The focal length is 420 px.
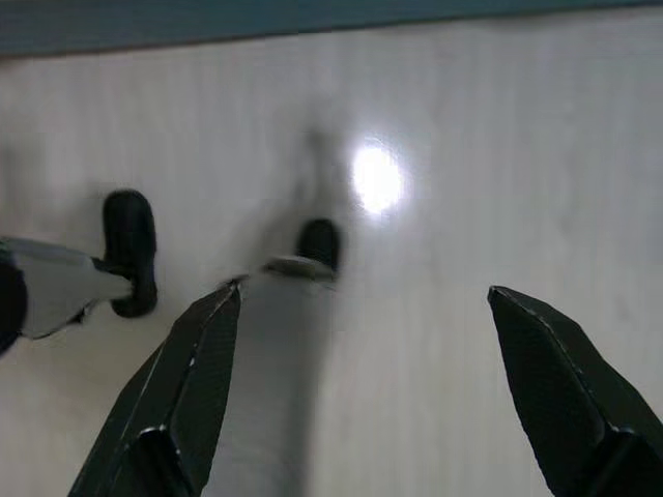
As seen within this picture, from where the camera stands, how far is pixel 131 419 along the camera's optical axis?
6.8 cm

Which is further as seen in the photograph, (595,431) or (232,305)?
(232,305)

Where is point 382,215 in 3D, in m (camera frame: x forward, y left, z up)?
(0.607, -0.073, 0.041)

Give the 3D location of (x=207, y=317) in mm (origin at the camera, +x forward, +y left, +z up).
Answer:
(90, 27, -16)

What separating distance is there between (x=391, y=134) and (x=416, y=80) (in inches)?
3.19

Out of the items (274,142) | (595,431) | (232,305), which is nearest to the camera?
(595,431)

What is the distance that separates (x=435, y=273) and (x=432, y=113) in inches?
9.08

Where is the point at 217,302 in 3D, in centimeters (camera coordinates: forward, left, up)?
(9.8, 2.7, -1.4)

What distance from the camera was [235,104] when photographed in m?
0.592

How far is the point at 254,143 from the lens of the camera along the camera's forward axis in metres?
0.598

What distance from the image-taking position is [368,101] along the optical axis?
0.588 metres

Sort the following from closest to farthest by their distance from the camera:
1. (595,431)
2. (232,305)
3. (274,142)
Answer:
(595,431) < (232,305) < (274,142)

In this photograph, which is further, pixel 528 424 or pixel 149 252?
pixel 149 252

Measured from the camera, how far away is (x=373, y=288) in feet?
2.017

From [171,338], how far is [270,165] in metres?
0.534

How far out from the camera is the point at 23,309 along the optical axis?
356 millimetres

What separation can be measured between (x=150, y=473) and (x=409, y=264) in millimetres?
568

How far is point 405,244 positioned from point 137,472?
1.859 ft

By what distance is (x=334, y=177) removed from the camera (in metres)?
0.600

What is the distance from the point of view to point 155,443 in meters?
0.067

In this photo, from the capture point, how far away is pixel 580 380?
0.074 m

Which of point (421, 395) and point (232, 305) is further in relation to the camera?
point (421, 395)

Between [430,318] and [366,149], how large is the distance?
26.7 cm
